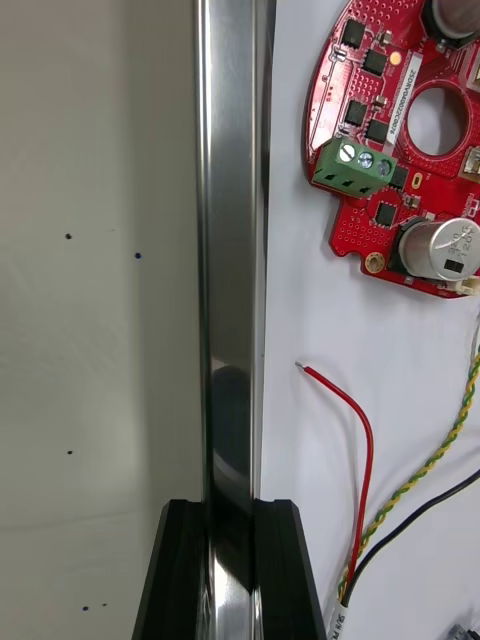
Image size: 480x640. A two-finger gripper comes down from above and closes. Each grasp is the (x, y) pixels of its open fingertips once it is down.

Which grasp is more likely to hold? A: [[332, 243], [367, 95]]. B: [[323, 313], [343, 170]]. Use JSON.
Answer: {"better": "A", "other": "finger_hits_object"}

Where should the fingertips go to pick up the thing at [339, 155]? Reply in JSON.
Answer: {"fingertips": [[333, 225], [364, 114]]}

